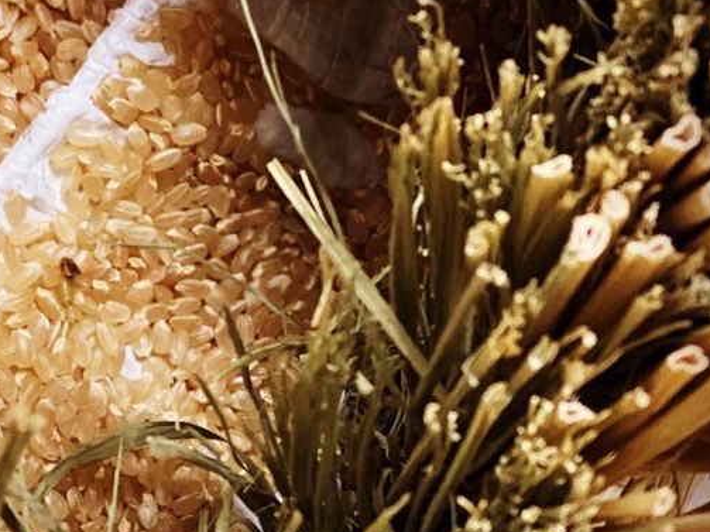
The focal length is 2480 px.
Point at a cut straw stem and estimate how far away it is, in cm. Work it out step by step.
Location: (572, 270)
Endpoints: (534, 336), (600, 216)
Apparent span = √((600 − 534)² + (336 − 216)²) = 137 px
Actual span ≈ 1.7 cm
Depth = focal length × actual span / apparent span = 2480 × 1.7 / 137 = 30.8 cm
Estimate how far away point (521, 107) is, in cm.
32.9
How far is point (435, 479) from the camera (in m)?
0.325
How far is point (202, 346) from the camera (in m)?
0.412
